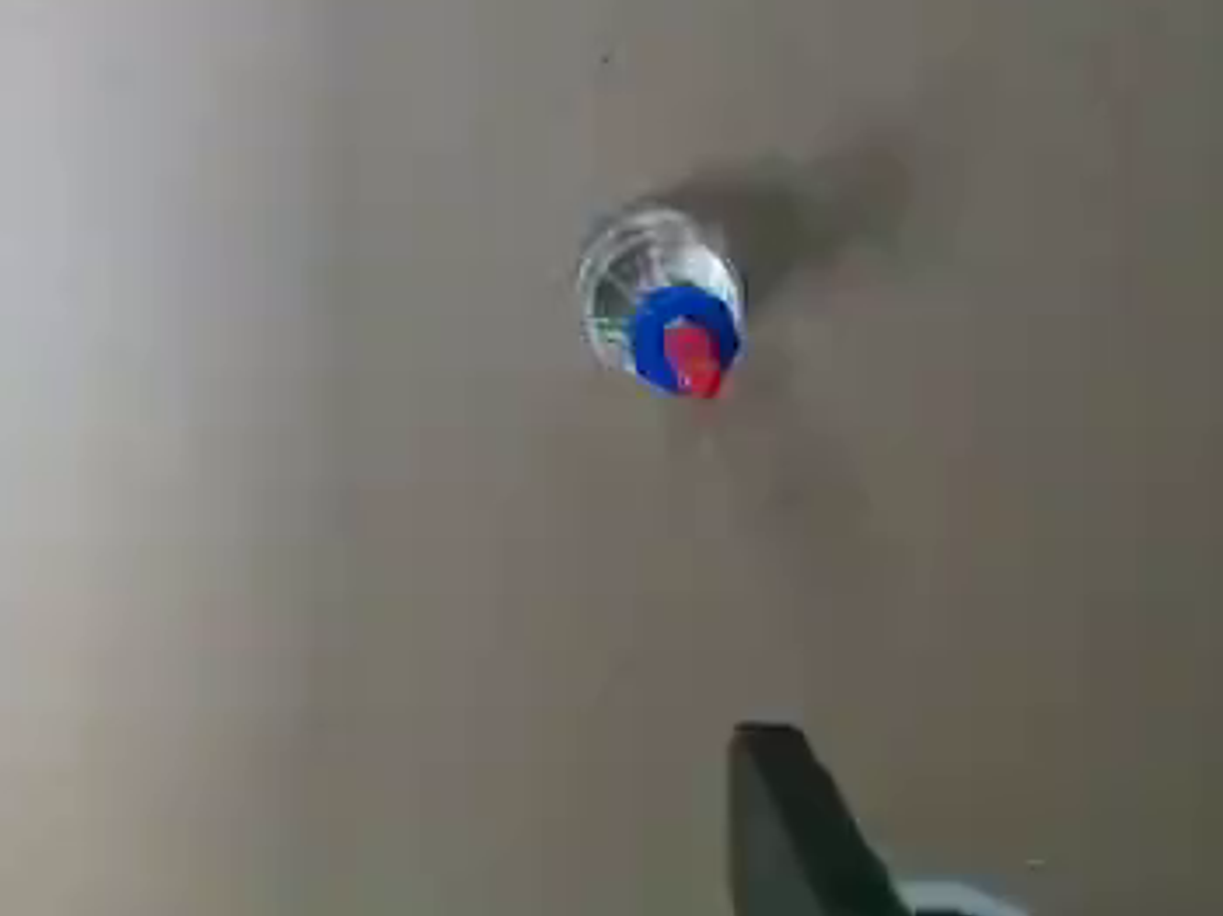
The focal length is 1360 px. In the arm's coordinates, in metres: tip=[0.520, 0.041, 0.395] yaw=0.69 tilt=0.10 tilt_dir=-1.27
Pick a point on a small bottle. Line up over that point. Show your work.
Small bottle: pixel (658, 284)
Spot straight below the gripper: (436, 195)
Gap right in the picture ≈ 0.078 m
Gap up in the picture ≈ -0.017 m
Picture right, in the arm's axes = (cos(yaw), sin(yaw)) = (cos(0.69), sin(0.69)) = (0.771, 0.637)
Picture up, in the arm's axes = (-sin(yaw), cos(yaw)) = (-0.637, 0.771)
Move = gap right * picture right + gap up * picture up = 0.078 * (0.771, 0.637) + (-0.017) * (-0.637, 0.771) = (0.071, 0.037) m
New position = tip + move = (0.520, 0.041) + (0.071, 0.037) = (0.591, 0.078) m
Length of the move = sqrt(0.071^2 + 0.037^2) = 0.080 m
Lined up already (within 0.02 m)? 0.080 >= 0.02, so no
